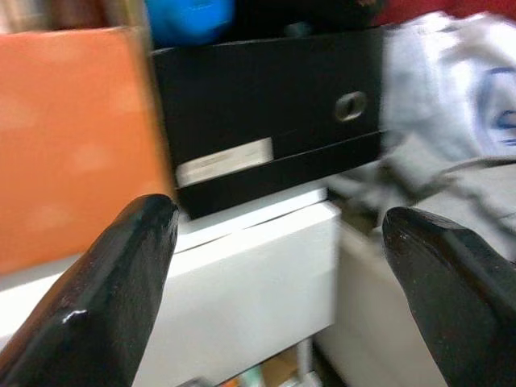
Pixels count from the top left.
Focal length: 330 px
<question>The black box — how wide is it in reality?</question>
<answer>11.9 cm wide.</answer>
